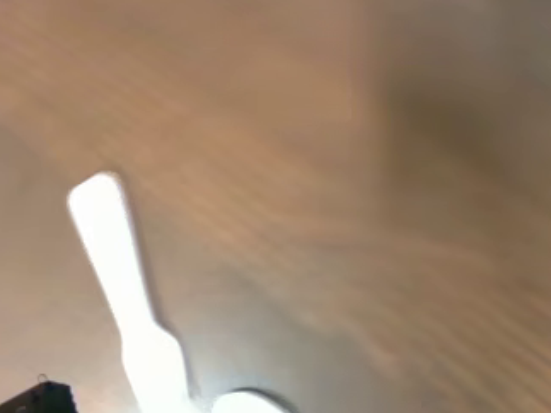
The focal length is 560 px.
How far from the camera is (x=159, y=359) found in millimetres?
352

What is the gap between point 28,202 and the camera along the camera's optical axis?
14.81 inches

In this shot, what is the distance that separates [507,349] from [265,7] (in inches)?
10.92

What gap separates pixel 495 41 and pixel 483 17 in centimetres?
1.9

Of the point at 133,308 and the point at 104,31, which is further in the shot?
the point at 104,31

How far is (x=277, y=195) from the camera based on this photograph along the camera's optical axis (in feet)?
1.194

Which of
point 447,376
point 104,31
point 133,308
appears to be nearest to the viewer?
point 447,376

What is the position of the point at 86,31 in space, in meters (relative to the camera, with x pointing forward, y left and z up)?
(0.393, 0.129, 0.120)

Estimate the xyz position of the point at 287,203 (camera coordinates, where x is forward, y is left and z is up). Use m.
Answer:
(0.362, -0.008, 0.001)

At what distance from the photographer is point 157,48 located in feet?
1.269

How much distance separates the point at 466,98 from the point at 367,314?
0.158 meters

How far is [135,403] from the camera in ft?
1.149

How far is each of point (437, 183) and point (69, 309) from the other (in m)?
0.251

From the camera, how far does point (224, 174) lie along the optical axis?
369mm

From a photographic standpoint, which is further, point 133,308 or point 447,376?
point 133,308

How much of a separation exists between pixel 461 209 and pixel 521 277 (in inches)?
2.27

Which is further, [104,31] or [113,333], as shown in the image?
[104,31]

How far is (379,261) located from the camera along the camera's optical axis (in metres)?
0.352

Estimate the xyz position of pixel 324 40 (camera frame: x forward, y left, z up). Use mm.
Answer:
(378, -34, 113)

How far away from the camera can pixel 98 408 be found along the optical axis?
35.1 centimetres

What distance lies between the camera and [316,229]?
0.358 m

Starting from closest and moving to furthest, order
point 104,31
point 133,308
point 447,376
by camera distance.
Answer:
1. point 447,376
2. point 133,308
3. point 104,31

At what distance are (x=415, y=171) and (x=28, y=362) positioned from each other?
0.277 meters
